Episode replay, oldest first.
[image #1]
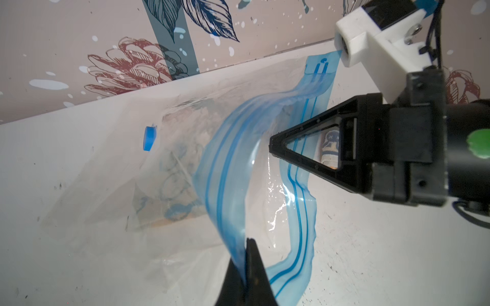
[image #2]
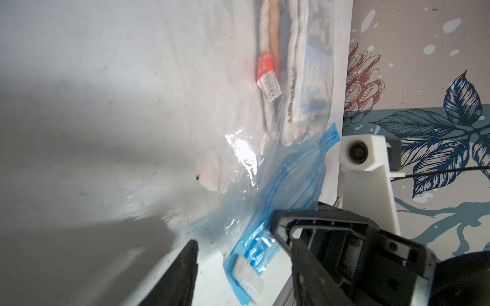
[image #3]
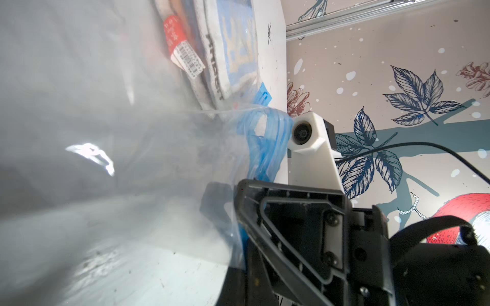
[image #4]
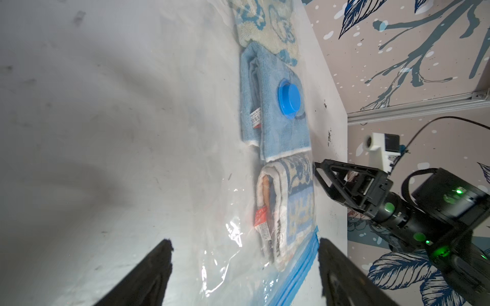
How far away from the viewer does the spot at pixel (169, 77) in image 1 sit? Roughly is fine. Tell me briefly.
Somewhere near 21in.
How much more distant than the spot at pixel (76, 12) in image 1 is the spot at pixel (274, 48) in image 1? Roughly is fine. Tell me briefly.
10in farther.
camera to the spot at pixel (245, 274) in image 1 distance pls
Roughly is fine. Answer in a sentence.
That's 3in.
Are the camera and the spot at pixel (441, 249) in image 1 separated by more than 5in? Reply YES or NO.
YES
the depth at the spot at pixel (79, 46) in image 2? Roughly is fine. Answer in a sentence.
The spot at pixel (79, 46) in image 2 sits about 2in away.
